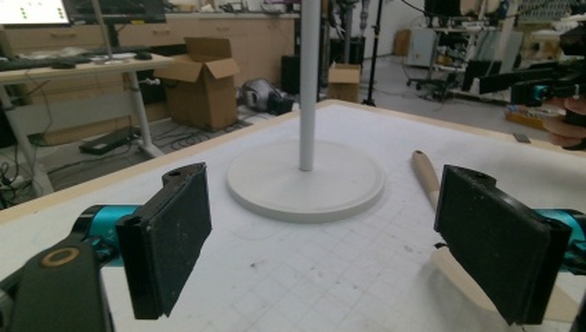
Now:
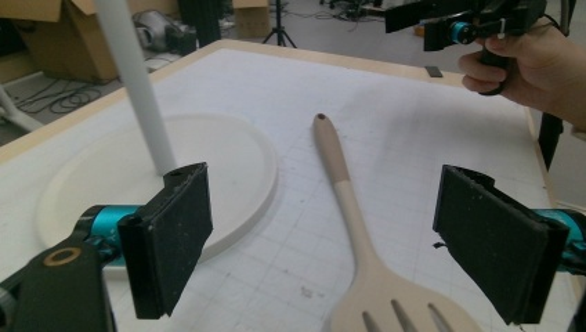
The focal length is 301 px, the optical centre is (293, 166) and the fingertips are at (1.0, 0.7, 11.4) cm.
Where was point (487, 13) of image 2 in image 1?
[563, 80]
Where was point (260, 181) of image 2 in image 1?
[373, 183]
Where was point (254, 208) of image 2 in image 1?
[366, 198]
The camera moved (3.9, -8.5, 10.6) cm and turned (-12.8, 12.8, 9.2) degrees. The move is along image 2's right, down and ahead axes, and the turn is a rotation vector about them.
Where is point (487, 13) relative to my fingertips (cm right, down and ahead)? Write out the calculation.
Same point in image 1: (563, 80)
Lens distortion: small
Without the rotation = (563, 80) rotated by (12.8, -12.8, -9.2) degrees = (460, -15)
Shift in y = -15 - 13 = -28 px
Pixels from centre = -15 - 166 = -181 px
Depth = (focal length * move down - pixels from centre * move ahead) / shift = (301 * (-8.5) - (-181) * 10.6) / (-28) = (-2558.5 - (-1918.6)) / (-28) = -639.9 / (-28) = 22.9 cm
Right of the camera ~ 14.9 cm
Down from the camera ~ -11.8 cm
From the fingertips = (right, down, depth) - fingertips = (14.9, -11.8, 22.9) - (1.0, 0.7, 11.4) = (13.9, -12.5, 11.5) cm
Between the fingers? no
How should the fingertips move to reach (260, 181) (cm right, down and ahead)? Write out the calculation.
Same point in image 1: (373, 183)
Lens distortion: small
Without the rotation = (373, 183) rotated by (12.8, -12.8, -9.2) degrees = (301, 108)
Shift in y = 108 - 181 = -73 px
Pixels from centre = 108 - 166 = -58 px
Depth = (focal length * move down - pixels from centre * move ahead) / shift = (301 * (-8.5) - (-58) * 10.6) / (-73) = (-2558.5 - (-614.8)) / (-73) = -1943.7 / (-73) = 26.6 cm
Right of the camera = (x - centre x) * depth / focal length = (260 - 293) * 26.6 / 301 = -2.9 cm
Down from the camera = (y - centre y) * depth / focal length = (181 - 166) * 26.6 / 301 = 1.3 cm
From the fingertips = (right, down, depth) - fingertips = (-2.9, 1.3, 26.6) - (1.0, 0.7, 11.4) = (-3.9, 0.6, 15.2) cm
Between the fingers? no
